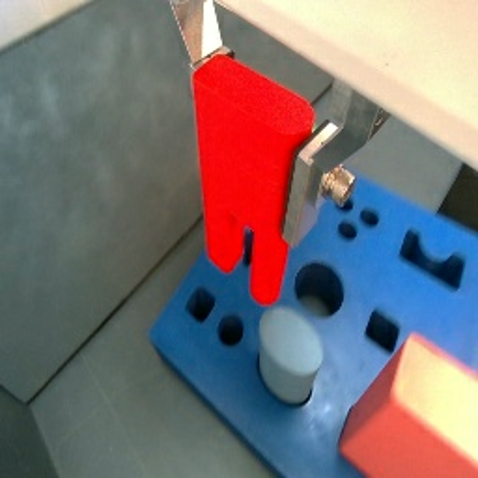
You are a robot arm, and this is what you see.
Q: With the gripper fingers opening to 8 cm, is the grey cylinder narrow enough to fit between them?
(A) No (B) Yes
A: (B)
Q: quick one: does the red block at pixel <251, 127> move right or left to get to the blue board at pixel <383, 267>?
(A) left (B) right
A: (B)
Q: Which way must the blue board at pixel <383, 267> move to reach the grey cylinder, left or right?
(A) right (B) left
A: (B)
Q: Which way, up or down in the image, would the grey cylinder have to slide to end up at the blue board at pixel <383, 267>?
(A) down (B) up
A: (B)
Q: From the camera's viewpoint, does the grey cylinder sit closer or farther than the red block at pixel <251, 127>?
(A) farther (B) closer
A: (A)
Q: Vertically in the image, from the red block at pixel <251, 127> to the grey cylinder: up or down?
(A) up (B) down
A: (B)
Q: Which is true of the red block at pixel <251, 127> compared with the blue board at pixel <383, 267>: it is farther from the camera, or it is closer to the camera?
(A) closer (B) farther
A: (A)
